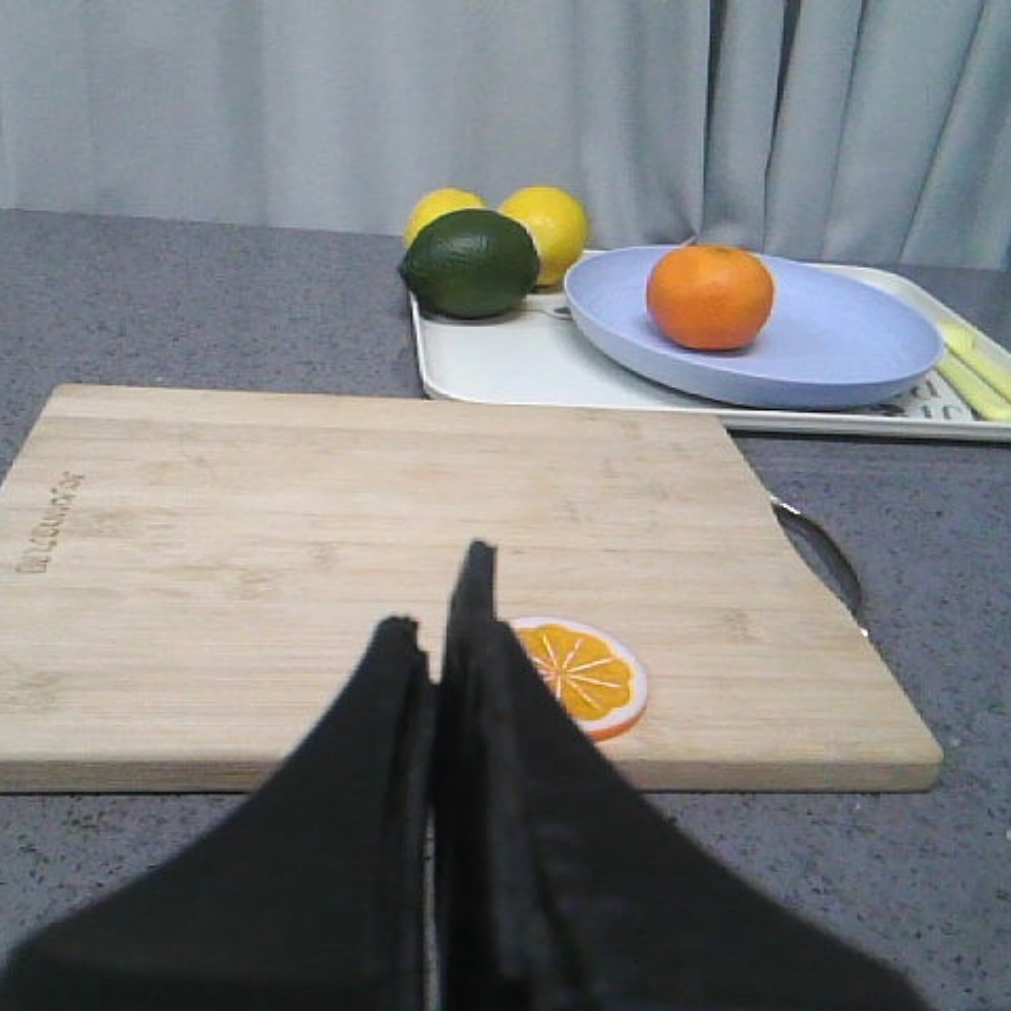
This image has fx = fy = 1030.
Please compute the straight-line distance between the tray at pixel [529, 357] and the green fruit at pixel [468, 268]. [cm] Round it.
Approximately 6 centimeters.
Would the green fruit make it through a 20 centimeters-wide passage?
Yes.
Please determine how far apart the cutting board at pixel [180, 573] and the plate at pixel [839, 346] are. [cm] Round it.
It's about 47 centimeters.
